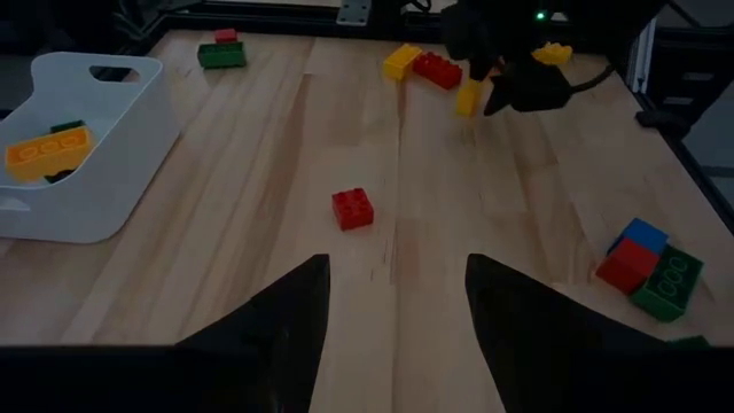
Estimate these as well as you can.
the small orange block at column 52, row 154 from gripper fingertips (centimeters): 37.7
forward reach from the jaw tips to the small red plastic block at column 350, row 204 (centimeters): 23.6
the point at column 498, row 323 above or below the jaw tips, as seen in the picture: below
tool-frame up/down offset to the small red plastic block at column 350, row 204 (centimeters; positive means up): -6.1
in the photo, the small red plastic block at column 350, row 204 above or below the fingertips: above
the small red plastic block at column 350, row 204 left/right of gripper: left
